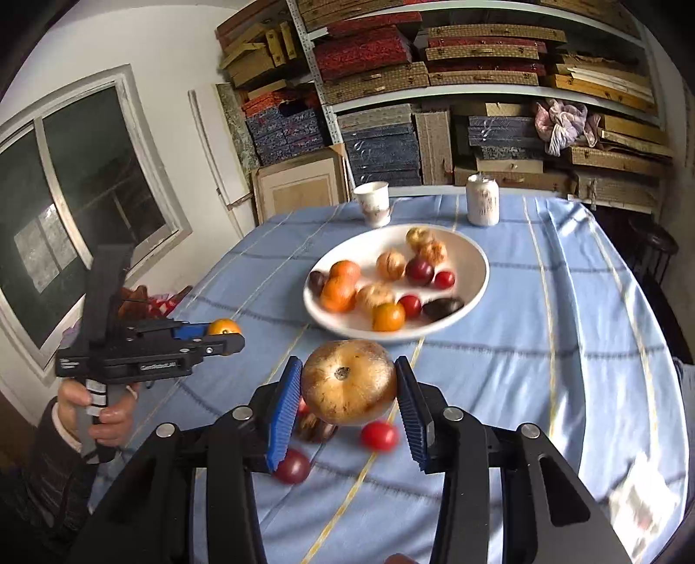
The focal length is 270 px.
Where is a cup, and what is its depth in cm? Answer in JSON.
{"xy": [372, 195], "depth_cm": 51.1}
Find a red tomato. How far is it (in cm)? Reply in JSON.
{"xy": [380, 435], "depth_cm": 19.9}
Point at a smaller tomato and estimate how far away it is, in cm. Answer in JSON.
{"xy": [411, 302], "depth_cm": 30.3}
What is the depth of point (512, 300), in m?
0.302
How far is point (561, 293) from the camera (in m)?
0.276
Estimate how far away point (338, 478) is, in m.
0.196
